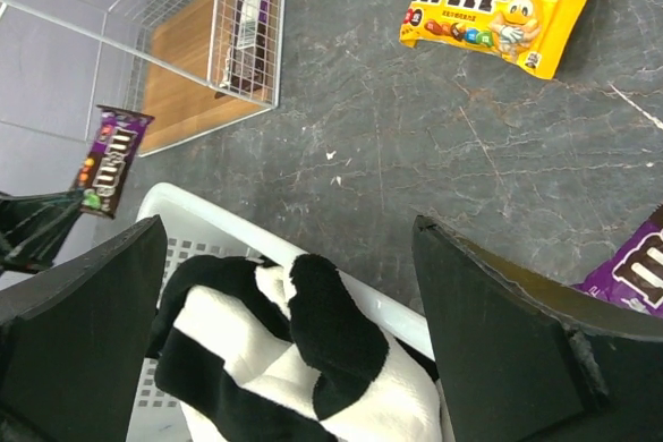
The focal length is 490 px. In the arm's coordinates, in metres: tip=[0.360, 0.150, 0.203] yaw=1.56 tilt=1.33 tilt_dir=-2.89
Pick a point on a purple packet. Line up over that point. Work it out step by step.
Purple packet: at (102, 176)
Where the gripper would land: (540, 275)
Gap right in the image ≈ -0.351 m
Gap up in the image ≈ 0.118 m
Image right, in the arm's axes = (cos(yaw), sin(yaw)) = (cos(1.56), sin(1.56)) = (0.011, 1.000)
Image up, in the arm's axes = (-sin(yaw), cos(yaw)) = (-1.000, 0.011)
Move = gap right · image right + gap up · image up = -0.351 · (0.011, 1.000) + 0.118 · (-1.000, 0.011) = (-0.122, -0.350) m
Goal = tip + move = (0.360, 0.150) + (-0.122, -0.350) = (0.238, -0.200) m
Length of the move = √((-0.122)² + (-0.350)²) = 0.371 m
Lined up to begin with (within 0.02 m)? 0.371 ≥ 0.02, so no
